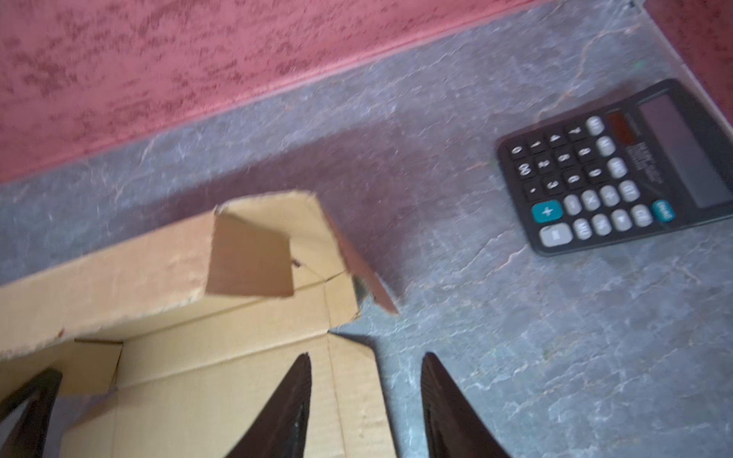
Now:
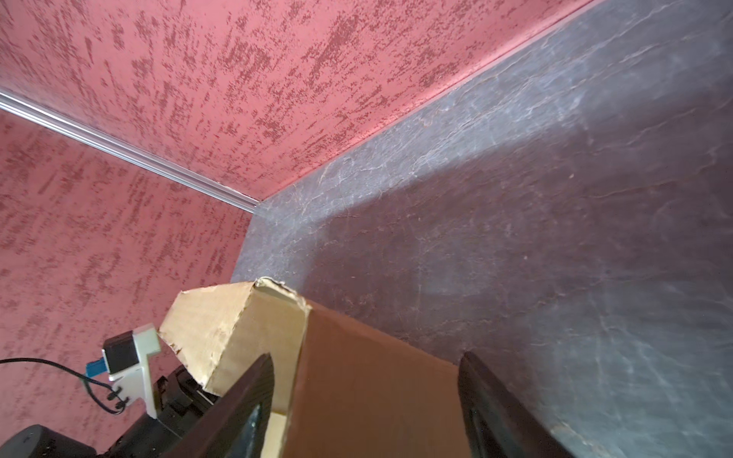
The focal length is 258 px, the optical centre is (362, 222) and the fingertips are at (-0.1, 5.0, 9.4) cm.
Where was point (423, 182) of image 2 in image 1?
[295, 156]
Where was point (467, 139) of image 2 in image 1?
[327, 124]
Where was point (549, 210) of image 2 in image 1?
[388, 171]
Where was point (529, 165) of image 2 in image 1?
[373, 144]
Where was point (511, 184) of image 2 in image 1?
[364, 156]
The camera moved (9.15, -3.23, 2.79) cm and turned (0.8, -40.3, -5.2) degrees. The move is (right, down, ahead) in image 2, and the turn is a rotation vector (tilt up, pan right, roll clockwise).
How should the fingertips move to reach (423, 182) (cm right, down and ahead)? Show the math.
In image 1: (295, 156)
Lens distortion: small
Corrected for the turn = (295, 156) rotated by (-0.8, 40.3, 5.2) degrees = (493, 157)
Shift in x = 493 - 423 = 70 px
Pixels from centre = 493 - 362 = 131 px
Depth = (focal length * move right - pixels from centre * move ahead) / shift = (258 * 9.15 - 131 * 2.79) / 70 = (2360.7 - 365.49) / 70 = 1995.21 / 70 = 28.5 cm
Right of the camera: about 6.8 cm
Down from the camera: about -4.2 cm
Offset = (right, down, depth) - fingertips = (6.8, -4.2, 28.5) - (-0.1, 5.0, 9.4) = (6.9, -9.2, 19.1) cm
Between the fingers? no
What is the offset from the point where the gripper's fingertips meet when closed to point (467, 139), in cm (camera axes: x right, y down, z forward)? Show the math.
In image 1: (327, 124)
Lens distortion: small
Corrected for the turn = (327, 124) rotated by (-0.8, 40.3, 5.2) degrees = (538, 116)
Shift in x = 538 - 467 = 71 px
Pixels from centre = 538 - 362 = 176 px
Depth = (focal length * move right - pixels from centre * move ahead) / shift = (258 * 9.15 - 176 * 2.79) / 71 = (2360.7 - 491.04) / 71 = 1869.66 / 71 = 26.3 cm
Right of the camera: about 10.7 cm
Down from the camera: about -7.9 cm
Offset = (right, down, depth) - fingertips = (10.7, -7.9, 26.3) - (-0.1, 5.0, 9.4) = (10.8, -12.9, 16.9) cm
Between the fingers? no
